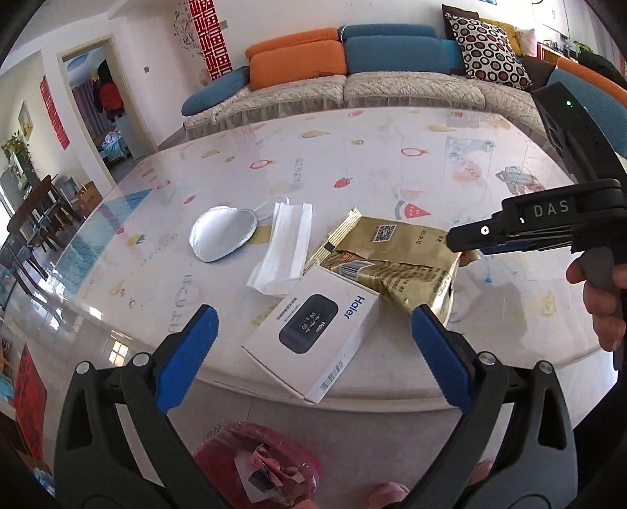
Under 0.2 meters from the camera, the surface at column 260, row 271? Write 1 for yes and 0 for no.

0

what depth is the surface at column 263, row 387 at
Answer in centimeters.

17.3 centimeters

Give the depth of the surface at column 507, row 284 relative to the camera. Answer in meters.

0.182 meters

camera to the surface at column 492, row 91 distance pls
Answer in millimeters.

819 millimeters

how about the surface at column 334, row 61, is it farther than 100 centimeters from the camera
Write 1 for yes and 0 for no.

1

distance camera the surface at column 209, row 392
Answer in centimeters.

54.7 centimeters

